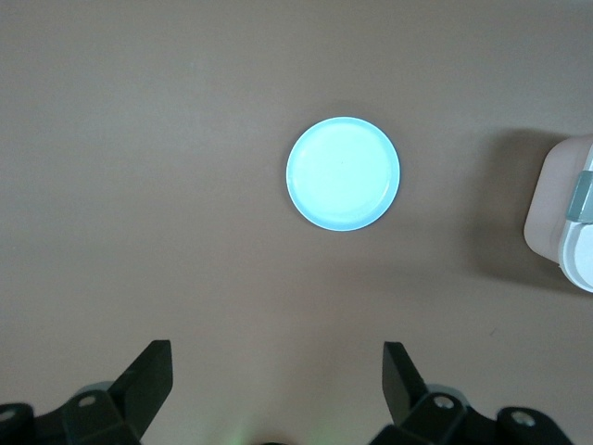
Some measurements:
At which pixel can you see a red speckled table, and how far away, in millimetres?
This photo doesn't show any red speckled table.
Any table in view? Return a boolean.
True
